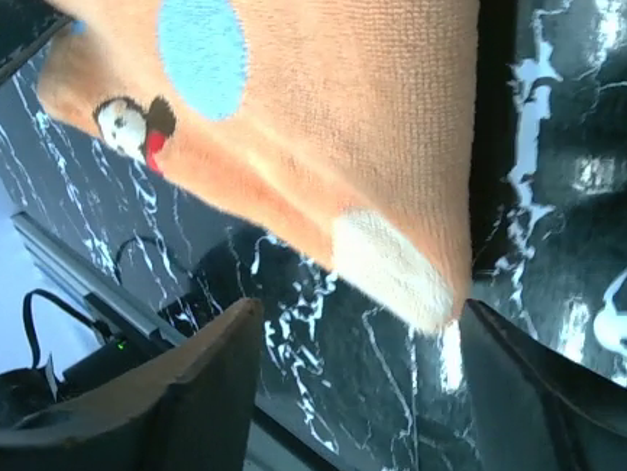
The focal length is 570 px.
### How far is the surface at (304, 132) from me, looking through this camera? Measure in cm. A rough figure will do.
16

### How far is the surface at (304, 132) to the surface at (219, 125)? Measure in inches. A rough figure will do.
2

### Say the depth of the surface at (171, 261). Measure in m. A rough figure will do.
0.38

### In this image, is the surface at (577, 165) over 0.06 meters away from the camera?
yes

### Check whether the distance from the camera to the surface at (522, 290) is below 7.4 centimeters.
no

